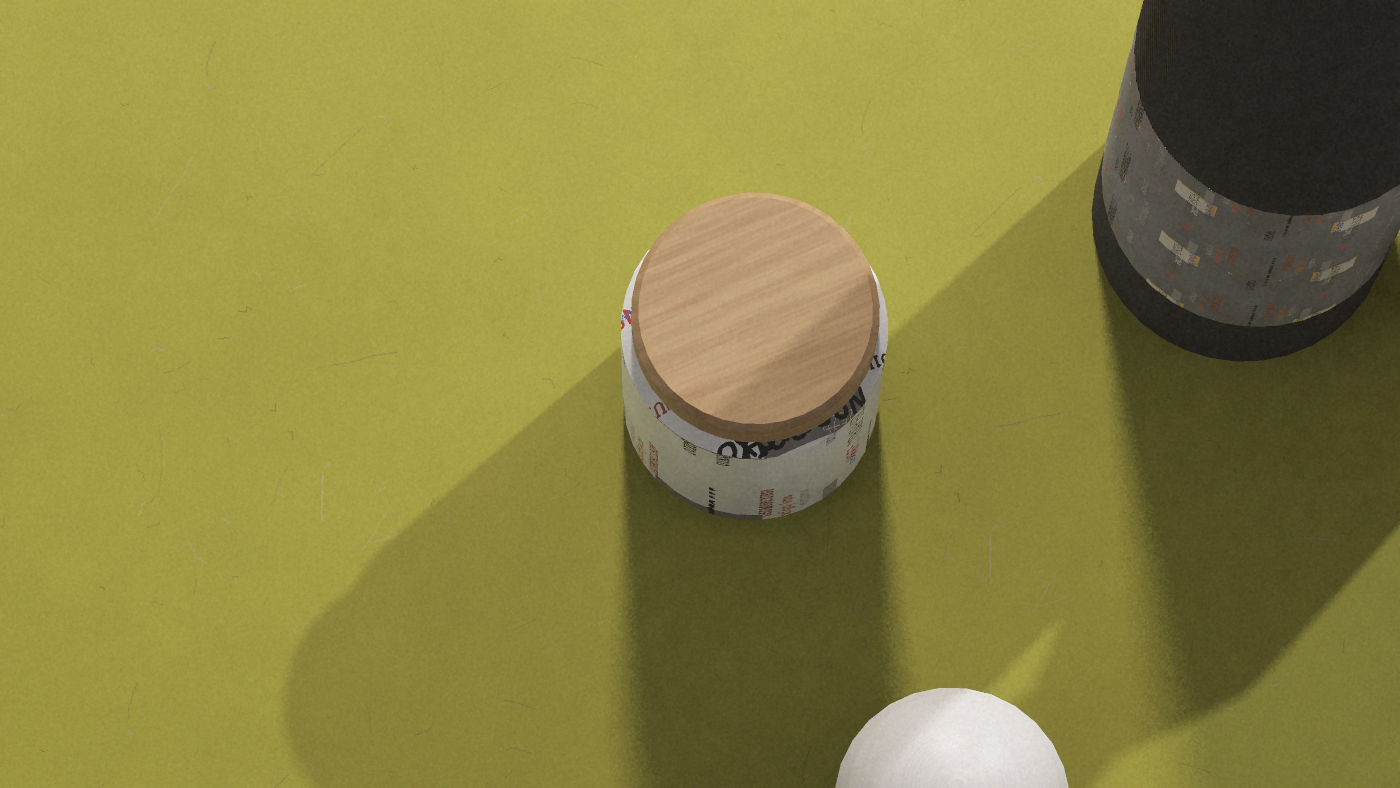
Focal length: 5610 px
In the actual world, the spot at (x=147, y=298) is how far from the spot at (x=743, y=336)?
21 cm.

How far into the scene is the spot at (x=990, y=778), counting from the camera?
155 cm.

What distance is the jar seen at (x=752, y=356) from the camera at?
154 cm.

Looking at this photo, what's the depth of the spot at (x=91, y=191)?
166 cm.

